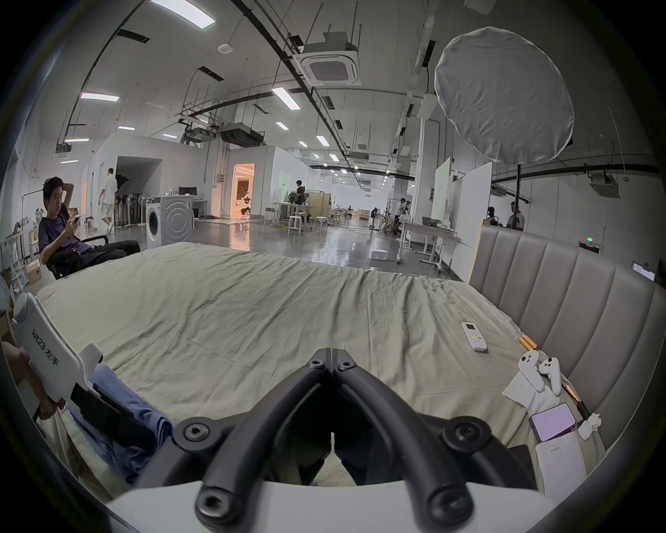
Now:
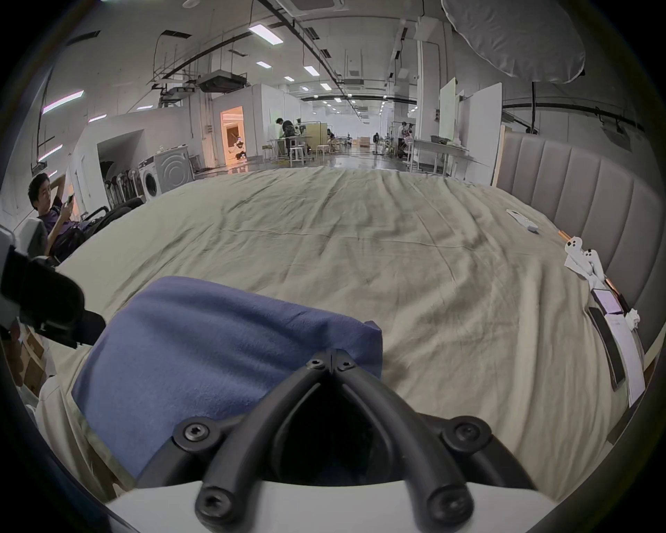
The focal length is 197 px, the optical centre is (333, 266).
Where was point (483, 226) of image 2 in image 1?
[413, 358]
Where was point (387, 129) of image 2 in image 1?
[386, 204]
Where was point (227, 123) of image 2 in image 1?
[239, 175]
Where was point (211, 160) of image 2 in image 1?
[217, 209]
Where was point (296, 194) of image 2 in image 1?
[252, 303]
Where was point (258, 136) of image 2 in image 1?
[265, 196]
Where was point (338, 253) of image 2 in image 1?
[250, 386]
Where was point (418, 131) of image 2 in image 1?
[413, 210]
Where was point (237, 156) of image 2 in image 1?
[242, 211]
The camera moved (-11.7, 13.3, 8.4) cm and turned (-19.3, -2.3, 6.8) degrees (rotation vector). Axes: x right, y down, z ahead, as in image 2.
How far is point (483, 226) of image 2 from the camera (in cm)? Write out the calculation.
In image 1: (413, 358)
Lens distortion: too large to triangulate
Estimated depth ≈ 34.4 cm
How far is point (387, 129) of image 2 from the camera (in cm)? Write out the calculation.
In image 1: (386, 204)
Lens distortion: too large to triangulate
Estimated depth ≈ 556.2 cm
